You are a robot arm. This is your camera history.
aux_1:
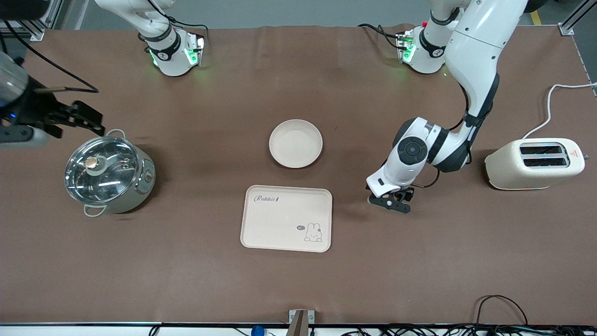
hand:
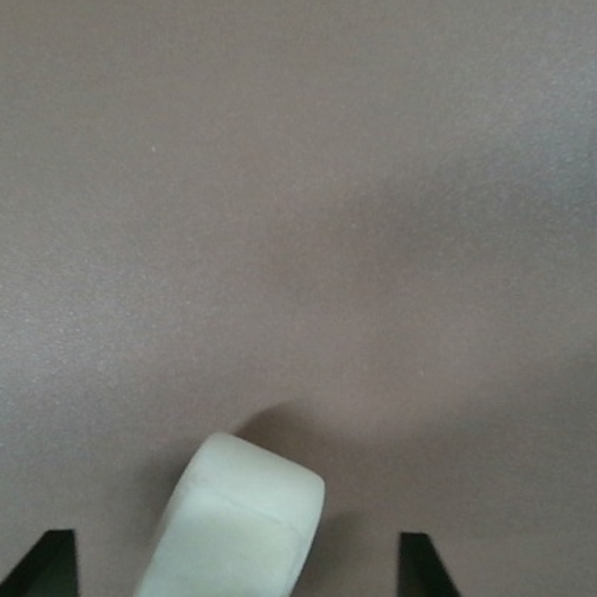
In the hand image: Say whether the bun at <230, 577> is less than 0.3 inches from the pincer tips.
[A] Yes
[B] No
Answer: [B] No
